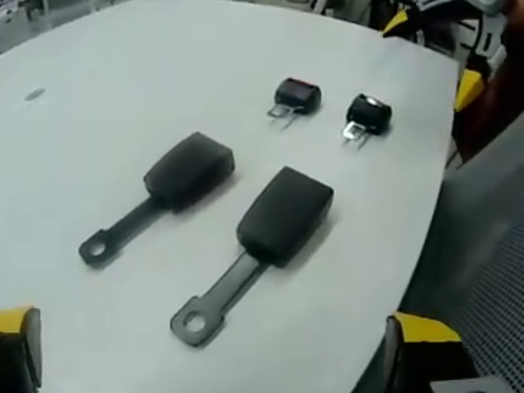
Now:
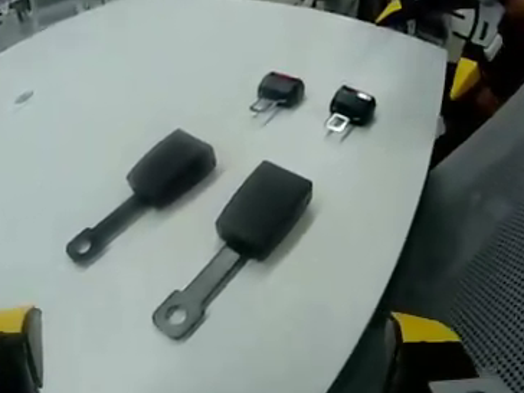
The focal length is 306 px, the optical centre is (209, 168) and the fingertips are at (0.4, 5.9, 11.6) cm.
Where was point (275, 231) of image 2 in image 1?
[296, 237]
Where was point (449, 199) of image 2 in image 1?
[464, 208]
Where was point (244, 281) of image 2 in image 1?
[263, 288]
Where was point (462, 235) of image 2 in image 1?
[476, 242]
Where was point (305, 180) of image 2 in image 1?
[326, 187]
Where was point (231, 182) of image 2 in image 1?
[250, 187]
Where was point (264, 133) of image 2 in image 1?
[282, 138]
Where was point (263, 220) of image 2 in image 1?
[284, 227]
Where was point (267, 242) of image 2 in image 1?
[287, 249]
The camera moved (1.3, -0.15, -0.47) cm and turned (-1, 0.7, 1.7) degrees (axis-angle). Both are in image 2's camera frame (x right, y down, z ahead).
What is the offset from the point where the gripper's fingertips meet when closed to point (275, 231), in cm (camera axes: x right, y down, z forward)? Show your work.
Match in image 1: (296, 237)
Lens distortion: too large to triangulate
Depth: about 21.2 cm
Right of the camera: about 4.7 cm
Down from the camera: about 4.5 cm
From the fingertips = (right, down, depth) - fingertips = (4.7, 4.5, 21.2) - (0.4, 5.9, 11.6) = (4.3, -1.4, 9.6) cm
Would the fingertips close on that exact spot? no
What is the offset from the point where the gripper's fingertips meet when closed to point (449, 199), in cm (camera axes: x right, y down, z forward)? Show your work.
Match in image 1: (464, 208)
Lens distortion: too large to triangulate
Depth: about 23.0 cm
Right of the camera: about 23.5 cm
Down from the camera: about 3.0 cm
From the fingertips = (right, down, depth) - fingertips = (23.5, 3.0, 23.0) - (0.4, 5.9, 11.6) = (23.1, -2.9, 11.4) cm
Would the fingertips close on that exact spot? no
